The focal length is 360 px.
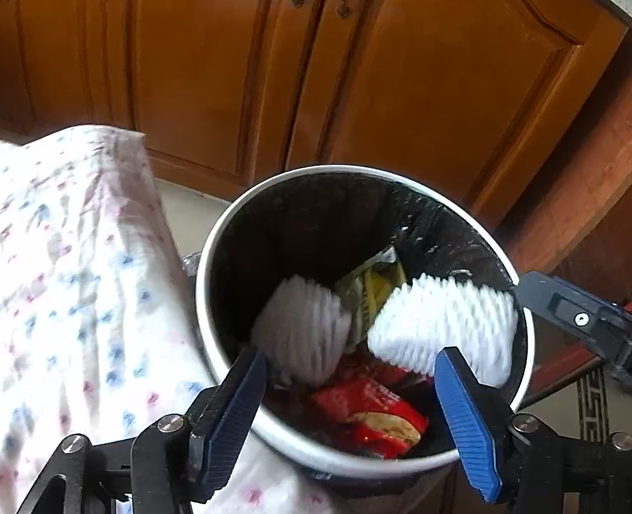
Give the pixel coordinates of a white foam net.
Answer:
[445,326]

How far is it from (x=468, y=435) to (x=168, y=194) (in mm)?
865

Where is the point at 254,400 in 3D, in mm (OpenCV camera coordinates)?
(-19, 43, 102)

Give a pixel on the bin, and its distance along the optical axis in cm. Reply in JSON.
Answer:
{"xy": [225, 254], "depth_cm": 19.1}

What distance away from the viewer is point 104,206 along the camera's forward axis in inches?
8.33

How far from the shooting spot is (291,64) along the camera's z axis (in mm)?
531

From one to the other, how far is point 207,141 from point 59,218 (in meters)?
0.55

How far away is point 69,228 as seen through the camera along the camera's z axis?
0.637 feet

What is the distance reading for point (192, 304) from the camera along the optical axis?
204 millimetres

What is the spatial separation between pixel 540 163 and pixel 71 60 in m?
1.01

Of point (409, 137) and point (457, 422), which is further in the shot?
point (409, 137)

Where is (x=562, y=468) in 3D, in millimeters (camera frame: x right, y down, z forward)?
(50, 44, 51)

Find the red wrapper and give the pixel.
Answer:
(369, 408)

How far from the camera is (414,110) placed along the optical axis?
0.54 meters

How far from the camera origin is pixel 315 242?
271 mm

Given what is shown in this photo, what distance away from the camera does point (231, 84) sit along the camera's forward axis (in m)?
0.58

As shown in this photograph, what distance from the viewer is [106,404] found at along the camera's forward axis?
14.1 centimetres

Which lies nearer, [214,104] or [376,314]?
[376,314]

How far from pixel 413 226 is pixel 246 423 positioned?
8.11 inches

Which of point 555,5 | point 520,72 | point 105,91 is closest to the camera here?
point 555,5
